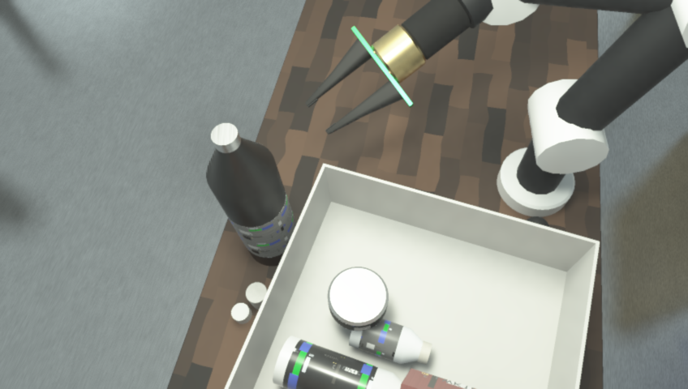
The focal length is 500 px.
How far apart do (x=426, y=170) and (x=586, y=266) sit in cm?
30.3

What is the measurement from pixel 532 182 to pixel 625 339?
1130 millimetres

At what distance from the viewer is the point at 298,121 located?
37.19 inches

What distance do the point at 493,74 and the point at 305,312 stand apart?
57.8 centimetres

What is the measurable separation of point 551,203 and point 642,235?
121.3 centimetres

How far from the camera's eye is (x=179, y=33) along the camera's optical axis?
235.9cm

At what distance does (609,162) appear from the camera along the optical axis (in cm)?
190.8

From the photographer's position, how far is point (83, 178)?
2009mm

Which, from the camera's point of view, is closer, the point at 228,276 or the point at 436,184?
the point at 228,276

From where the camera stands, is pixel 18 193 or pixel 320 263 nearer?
pixel 320 263

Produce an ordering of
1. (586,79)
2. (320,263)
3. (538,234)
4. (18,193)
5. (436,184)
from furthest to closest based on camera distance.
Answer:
(18,193), (436,184), (320,263), (538,234), (586,79)

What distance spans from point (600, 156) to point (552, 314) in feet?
0.802

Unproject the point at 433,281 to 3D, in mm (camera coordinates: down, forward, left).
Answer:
(136, 782, -140)

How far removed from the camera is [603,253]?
68.61 inches

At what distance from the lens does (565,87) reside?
2.228 ft

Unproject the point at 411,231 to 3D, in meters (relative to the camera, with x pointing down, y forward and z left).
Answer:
(0.061, 0.823, -0.111)

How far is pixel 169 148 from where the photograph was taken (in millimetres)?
2053

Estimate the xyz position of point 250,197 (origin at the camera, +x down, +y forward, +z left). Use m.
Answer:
(0.003, 0.606, 0.113)

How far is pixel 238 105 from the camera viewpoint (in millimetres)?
2138

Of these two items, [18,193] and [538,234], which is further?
[18,193]

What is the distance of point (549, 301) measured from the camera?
0.757 meters

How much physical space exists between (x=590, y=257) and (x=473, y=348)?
208 millimetres

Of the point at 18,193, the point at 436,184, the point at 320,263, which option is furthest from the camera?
the point at 18,193
